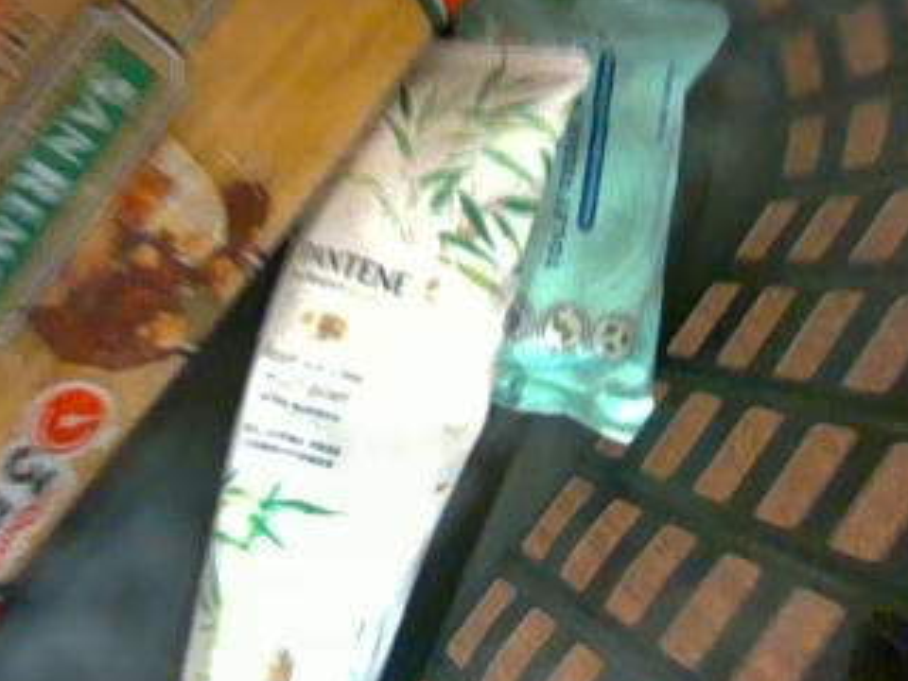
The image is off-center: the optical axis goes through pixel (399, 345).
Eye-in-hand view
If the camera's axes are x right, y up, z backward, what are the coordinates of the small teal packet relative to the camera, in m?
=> (0.071, 0.087, -0.256)
